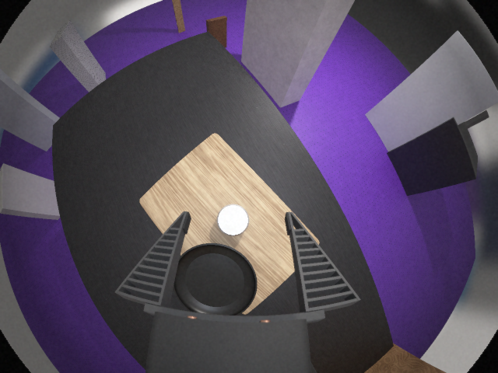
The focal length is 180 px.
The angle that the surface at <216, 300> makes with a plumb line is 90°.
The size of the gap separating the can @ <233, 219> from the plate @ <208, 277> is 1 in.
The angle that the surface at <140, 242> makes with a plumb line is 90°.
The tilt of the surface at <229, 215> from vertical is 90°.
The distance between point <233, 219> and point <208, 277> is 7 in.
